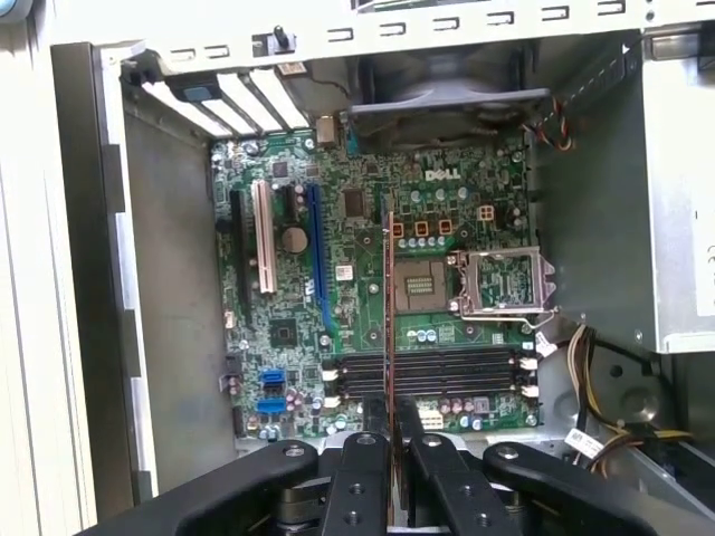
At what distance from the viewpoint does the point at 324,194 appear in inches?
13.65

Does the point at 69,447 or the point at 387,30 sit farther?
the point at 69,447

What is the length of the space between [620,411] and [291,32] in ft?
1.172

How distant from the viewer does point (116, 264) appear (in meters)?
0.202

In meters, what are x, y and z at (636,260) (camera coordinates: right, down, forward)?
(0.132, -0.006, 0.208)

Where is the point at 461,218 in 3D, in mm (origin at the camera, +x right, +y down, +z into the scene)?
(80, -42, 339)

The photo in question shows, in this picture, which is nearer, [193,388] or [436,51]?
[436,51]

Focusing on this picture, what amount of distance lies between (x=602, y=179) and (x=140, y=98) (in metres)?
0.263

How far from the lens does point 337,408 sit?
354 mm

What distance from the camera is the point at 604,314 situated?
0.800ft

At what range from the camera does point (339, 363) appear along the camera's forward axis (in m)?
0.342

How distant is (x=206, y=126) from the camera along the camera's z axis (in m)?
0.324

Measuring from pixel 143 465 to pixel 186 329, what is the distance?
108mm

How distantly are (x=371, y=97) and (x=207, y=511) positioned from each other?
0.180 meters

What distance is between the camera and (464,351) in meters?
0.339

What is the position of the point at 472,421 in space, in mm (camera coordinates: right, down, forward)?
(89, 116, 343)

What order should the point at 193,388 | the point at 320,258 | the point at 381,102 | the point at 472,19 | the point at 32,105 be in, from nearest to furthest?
the point at 472,19 → the point at 381,102 → the point at 193,388 → the point at 320,258 → the point at 32,105

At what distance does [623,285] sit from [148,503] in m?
0.225

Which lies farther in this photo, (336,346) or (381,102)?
(336,346)

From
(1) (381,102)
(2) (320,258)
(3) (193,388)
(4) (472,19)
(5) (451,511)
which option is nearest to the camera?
(5) (451,511)

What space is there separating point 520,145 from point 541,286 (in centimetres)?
10.8

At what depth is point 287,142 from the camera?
34.7 cm

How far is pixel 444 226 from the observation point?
0.336 m
